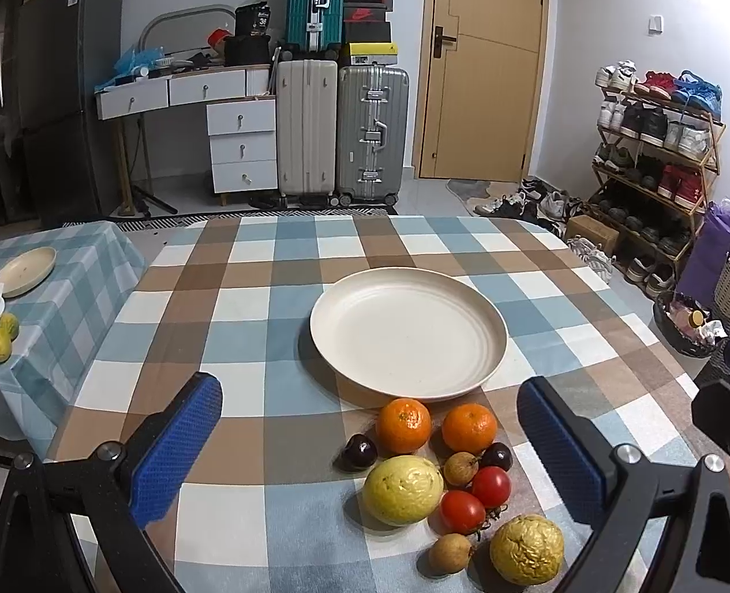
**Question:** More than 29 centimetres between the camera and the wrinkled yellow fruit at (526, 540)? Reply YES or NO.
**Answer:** NO

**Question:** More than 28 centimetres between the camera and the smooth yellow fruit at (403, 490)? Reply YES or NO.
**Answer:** NO

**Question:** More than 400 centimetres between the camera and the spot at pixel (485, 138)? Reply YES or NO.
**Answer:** NO

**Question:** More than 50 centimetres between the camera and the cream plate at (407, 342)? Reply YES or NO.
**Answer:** NO

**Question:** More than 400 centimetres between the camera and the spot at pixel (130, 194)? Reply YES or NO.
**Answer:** NO

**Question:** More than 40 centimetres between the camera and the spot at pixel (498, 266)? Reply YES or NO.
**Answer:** YES

